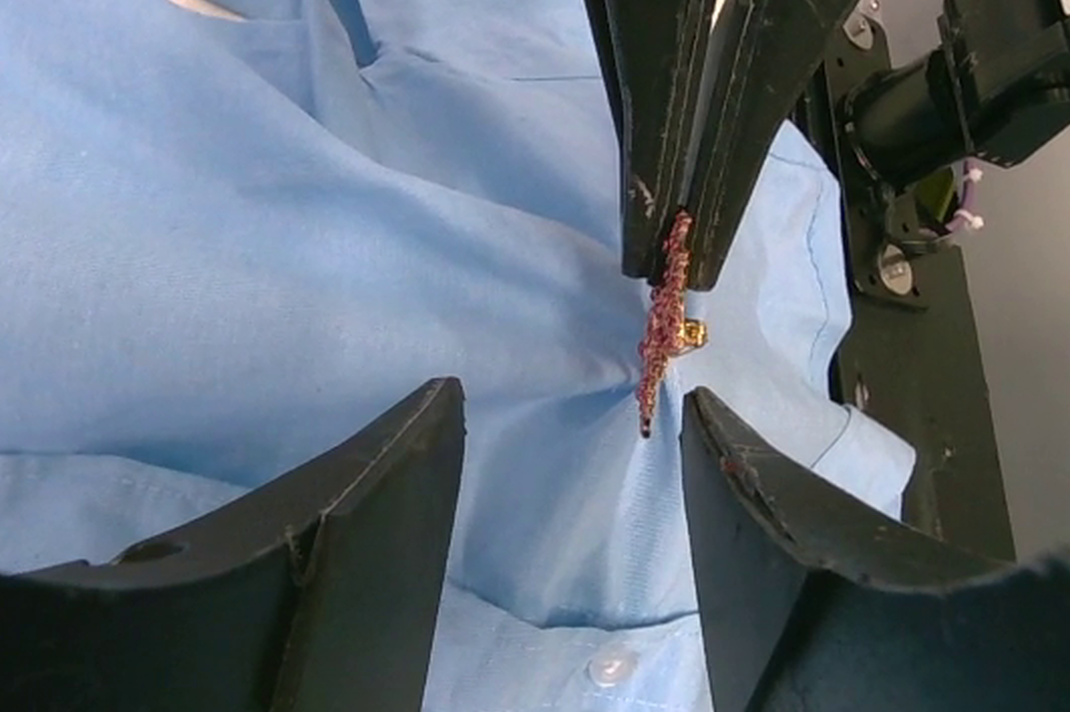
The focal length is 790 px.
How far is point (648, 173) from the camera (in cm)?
14.6
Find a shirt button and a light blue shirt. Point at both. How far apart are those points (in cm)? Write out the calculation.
Shirt button: at (614, 664), depth ≈ 18.3 cm
Light blue shirt: at (208, 320), depth ≈ 17.6 cm
Offset across the image ≈ 12.1 cm
Depth offset = 18.3 − 17.6 = 0.7 cm
Total distance = √(offset across the image² + depth offset²) = √(12.1² + 0.7²) = 12.1 cm
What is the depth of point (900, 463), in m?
0.366
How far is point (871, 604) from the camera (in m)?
0.046
